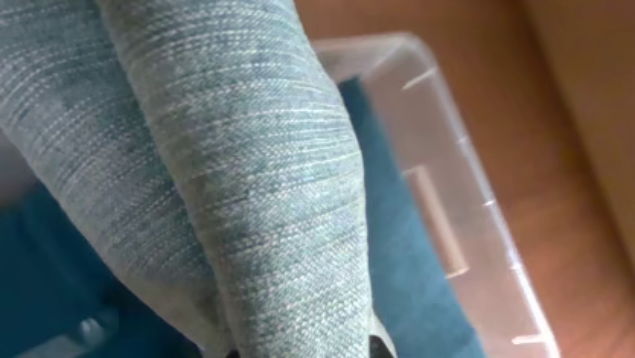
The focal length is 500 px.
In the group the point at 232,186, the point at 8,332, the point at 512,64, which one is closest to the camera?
the point at 232,186

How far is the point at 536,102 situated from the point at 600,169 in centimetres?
17.4

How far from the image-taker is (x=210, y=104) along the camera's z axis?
7.3cm

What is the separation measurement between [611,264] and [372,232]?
2.092 ft

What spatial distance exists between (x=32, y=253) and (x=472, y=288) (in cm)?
30.0

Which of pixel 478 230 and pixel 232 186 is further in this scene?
pixel 478 230

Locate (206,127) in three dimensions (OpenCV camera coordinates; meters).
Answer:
(-0.016, -0.008, 0.073)

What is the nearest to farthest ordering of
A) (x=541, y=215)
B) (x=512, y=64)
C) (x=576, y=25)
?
(x=541, y=215), (x=512, y=64), (x=576, y=25)

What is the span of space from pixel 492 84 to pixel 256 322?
2.356 ft

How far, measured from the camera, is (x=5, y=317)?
0.222 m

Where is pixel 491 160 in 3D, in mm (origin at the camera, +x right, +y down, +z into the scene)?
(229, -24, 652)

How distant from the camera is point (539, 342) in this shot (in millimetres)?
360

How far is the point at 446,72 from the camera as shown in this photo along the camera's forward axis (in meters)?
0.655

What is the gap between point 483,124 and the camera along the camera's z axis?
0.670m

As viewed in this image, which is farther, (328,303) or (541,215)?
(541,215)

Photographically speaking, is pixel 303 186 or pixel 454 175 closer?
pixel 303 186

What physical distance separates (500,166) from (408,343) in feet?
1.385

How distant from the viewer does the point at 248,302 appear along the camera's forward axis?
72 millimetres

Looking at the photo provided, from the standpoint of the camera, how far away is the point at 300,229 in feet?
0.242

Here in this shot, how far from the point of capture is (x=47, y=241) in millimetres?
235

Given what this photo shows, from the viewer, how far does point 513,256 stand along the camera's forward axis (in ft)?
1.201

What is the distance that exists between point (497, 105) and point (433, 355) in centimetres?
49.4

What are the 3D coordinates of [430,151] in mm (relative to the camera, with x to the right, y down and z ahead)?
(88, -21, 390)
